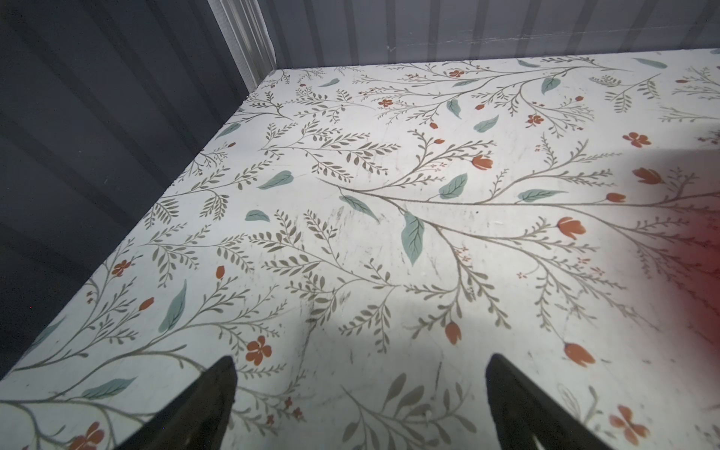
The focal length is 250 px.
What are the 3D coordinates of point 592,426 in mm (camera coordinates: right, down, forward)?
(97, 79, 105)

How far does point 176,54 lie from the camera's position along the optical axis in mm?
294

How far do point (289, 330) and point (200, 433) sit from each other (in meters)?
0.069

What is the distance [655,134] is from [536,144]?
0.281 ft

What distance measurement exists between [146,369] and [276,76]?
34.8cm

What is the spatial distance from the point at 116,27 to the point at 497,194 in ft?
1.207

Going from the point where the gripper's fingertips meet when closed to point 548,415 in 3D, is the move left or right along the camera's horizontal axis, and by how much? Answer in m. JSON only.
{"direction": "right", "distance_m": 0.050}

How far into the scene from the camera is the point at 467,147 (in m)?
0.217

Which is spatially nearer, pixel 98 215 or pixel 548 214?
pixel 548 214

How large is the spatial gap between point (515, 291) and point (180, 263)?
22.4 centimetres

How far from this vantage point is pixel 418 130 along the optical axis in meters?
0.239

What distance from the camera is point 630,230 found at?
153 millimetres

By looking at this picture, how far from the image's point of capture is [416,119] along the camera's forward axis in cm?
25.0

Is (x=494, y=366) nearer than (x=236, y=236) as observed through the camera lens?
Yes

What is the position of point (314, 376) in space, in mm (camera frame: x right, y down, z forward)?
(-24, 73, 131)

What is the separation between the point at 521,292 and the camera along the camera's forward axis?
141 millimetres

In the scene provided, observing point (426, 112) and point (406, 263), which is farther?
point (426, 112)

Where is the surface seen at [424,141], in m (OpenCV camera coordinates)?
(0.058, -0.071, 0.229)

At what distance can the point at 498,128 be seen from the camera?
226 millimetres

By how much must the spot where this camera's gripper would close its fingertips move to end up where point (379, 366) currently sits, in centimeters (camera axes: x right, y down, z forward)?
(1.1, 1.7, 3.6)

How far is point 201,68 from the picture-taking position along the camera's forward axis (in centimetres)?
32.8

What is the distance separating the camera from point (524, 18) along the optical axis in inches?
12.05

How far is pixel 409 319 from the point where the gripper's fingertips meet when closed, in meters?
0.055

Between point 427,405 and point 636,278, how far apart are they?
0.131 m

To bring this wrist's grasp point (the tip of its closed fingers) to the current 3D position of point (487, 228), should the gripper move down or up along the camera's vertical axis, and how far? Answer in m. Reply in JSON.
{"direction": "up", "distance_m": 0.048}

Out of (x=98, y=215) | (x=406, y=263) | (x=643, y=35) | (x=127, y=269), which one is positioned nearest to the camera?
(x=406, y=263)

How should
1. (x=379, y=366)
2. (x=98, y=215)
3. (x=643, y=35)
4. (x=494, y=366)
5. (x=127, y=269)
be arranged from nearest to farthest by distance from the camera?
(x=494, y=366) → (x=379, y=366) → (x=127, y=269) → (x=98, y=215) → (x=643, y=35)
